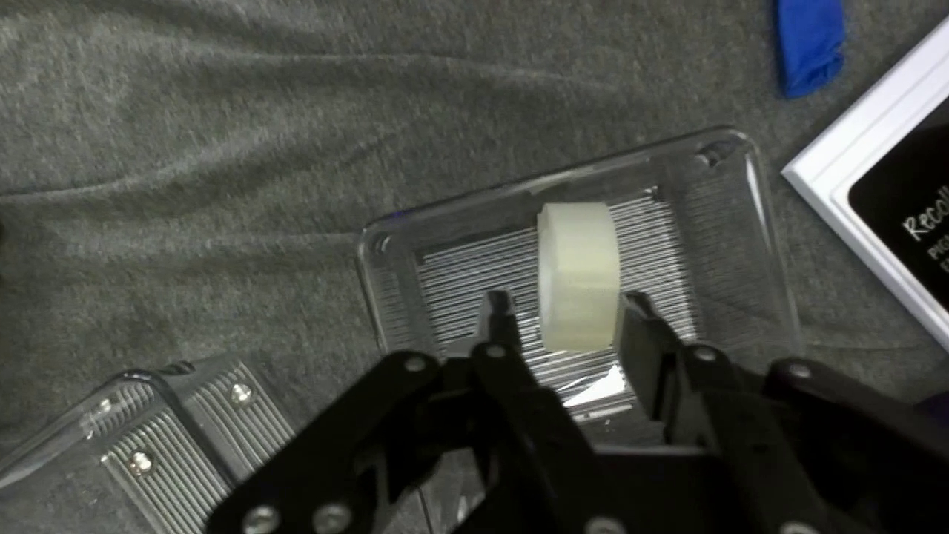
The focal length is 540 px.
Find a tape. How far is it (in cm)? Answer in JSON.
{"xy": [579, 274], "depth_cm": 17.5}
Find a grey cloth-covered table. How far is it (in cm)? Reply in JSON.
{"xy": [222, 133], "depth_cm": 22.5}
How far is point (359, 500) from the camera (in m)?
0.09
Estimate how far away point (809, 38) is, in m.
0.21
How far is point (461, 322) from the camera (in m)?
0.23
